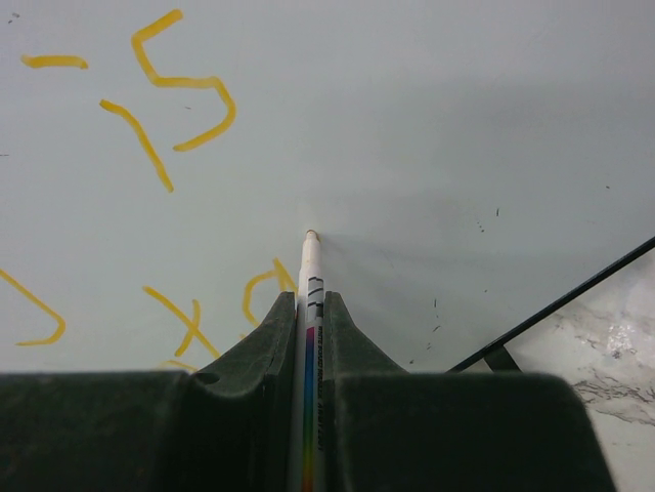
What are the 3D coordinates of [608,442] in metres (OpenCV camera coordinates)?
(0.150, 0.104, 0.214)

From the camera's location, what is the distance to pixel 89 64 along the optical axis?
0.484ft

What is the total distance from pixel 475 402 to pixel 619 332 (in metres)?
0.242

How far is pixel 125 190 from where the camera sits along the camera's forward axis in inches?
6.72

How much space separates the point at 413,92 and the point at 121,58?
11.2cm

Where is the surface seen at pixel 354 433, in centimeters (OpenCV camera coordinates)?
(0.2, 1.5, 3.3)

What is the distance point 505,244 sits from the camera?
0.197 m

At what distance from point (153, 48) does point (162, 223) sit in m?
0.071

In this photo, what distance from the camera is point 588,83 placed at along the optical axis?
164 millimetres

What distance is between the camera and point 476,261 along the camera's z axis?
20.0 cm

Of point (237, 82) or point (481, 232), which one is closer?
point (237, 82)

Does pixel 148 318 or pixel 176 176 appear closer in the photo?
pixel 176 176

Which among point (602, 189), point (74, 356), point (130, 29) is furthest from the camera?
point (74, 356)

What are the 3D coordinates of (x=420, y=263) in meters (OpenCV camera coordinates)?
(0.044, 0.008, 0.198)

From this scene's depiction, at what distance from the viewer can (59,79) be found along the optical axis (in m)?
0.149

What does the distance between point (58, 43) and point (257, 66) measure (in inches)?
2.80

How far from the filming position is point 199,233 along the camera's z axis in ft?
0.599

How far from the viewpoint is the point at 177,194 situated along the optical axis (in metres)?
0.173

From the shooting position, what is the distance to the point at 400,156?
0.565ft

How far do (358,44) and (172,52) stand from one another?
7.0cm

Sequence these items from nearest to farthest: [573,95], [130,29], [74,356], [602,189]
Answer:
[130,29] < [573,95] < [602,189] < [74,356]

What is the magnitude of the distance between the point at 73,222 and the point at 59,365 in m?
0.087

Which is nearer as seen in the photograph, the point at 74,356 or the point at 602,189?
the point at 602,189
